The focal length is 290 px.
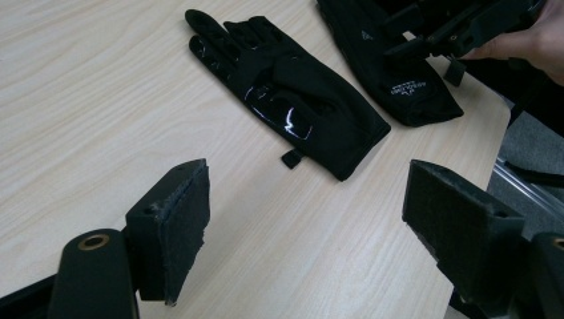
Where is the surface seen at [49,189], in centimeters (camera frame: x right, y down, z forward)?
(-15.6, 2.0, 19.2)

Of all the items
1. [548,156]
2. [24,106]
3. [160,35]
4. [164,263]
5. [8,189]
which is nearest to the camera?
[164,263]

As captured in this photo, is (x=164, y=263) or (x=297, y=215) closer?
(x=164, y=263)

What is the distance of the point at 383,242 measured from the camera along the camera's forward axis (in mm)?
233

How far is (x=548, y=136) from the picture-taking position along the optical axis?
1.36 m

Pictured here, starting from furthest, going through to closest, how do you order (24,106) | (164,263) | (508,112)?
1. (508,112)
2. (24,106)
3. (164,263)

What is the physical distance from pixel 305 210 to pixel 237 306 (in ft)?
0.28

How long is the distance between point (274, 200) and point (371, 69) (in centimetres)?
17.7

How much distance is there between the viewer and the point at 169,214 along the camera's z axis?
70 millimetres

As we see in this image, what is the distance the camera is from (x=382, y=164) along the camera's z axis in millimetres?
268

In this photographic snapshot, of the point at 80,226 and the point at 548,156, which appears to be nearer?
the point at 80,226

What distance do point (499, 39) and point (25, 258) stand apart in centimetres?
41.8

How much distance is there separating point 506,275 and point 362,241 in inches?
6.52

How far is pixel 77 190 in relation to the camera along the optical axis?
19.6 cm

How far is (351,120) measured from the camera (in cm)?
26.3

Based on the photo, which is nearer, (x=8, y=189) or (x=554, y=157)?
(x=8, y=189)

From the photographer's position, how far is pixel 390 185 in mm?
259

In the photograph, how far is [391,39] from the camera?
1.084 feet

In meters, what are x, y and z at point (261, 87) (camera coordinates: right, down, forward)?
(-0.019, -0.065, 0.260)

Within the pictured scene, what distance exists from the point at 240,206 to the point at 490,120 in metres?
0.31

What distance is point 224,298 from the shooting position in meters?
0.19

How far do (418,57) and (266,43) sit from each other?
15.4 cm

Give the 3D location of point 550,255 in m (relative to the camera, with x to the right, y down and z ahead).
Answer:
(0.054, 0.019, 0.058)
